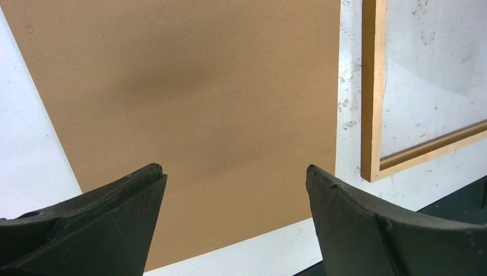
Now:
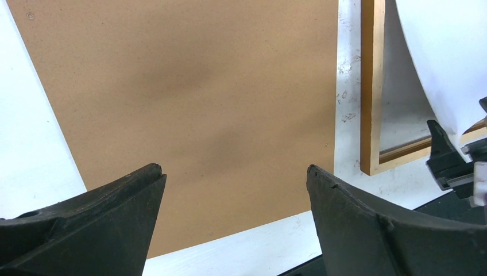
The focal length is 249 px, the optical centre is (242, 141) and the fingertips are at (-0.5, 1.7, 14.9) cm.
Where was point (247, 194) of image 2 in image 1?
[249, 202]
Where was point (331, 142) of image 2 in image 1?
[333, 150]
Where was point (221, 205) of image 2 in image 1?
[224, 214]
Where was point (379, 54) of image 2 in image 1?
[380, 63]
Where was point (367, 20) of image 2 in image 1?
[368, 29]
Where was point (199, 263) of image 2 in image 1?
[201, 272]
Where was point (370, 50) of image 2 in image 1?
[371, 59]
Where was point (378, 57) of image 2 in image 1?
[379, 66]
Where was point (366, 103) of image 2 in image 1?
[367, 111]
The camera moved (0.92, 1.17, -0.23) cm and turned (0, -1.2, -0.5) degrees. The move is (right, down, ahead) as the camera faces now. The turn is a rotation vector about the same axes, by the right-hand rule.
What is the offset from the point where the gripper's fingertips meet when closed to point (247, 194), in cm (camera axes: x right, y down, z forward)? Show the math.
Match in image 1: (249, 202)
Lens distortion: small
Corrected for the turn = (249, 202) rotated by (0, 1.2, 0.5) degrees = (254, 202)
Shift in y = 202 - 194 = 8 px, too small to triangulate
Depth by eye ~ 32.7 cm
Right of the camera = (x - centre x) * depth / focal length = (247 - 242) * 32.7 / 249 = 0.7 cm
Down from the camera = (y - centre y) * depth / focal length = (194 - 141) * 32.7 / 249 = 7.0 cm
Offset = (right, down, depth) - fingertips = (0.7, 7.0, 32.7) - (-0.5, 1.7, 14.9) = (1.2, 5.3, 17.8) cm
Between the fingers? no
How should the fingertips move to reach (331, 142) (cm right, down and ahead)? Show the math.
Match in image 1: (333, 150)
Lens distortion: small
Corrected for the turn = (333, 150) rotated by (0, 1.2, 0.5) degrees = (339, 151)
Shift in y = 151 - 142 = 9 px, too small to triangulate
Depth by eye ~ 33.7 cm
Right of the camera ~ 12.2 cm
Down from the camera ~ 0.2 cm
Offset = (right, down, depth) - fingertips = (12.2, 0.2, 33.7) - (-0.5, 1.7, 14.9) = (12.7, -1.5, 18.8) cm
Between the fingers? no
